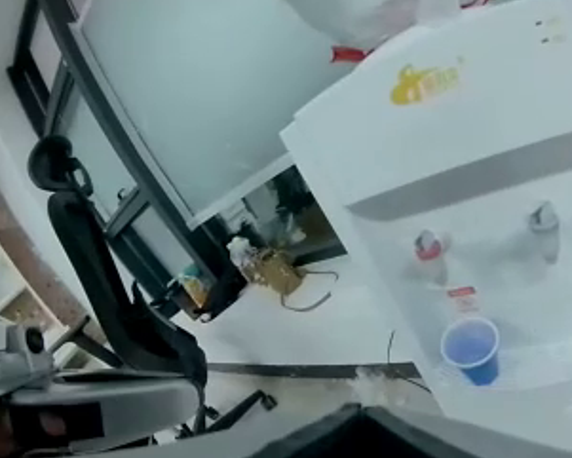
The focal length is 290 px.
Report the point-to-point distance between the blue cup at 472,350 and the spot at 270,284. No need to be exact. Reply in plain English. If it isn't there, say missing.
roughly 899mm
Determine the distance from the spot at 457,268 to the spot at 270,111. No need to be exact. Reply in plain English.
That's roughly 901mm.
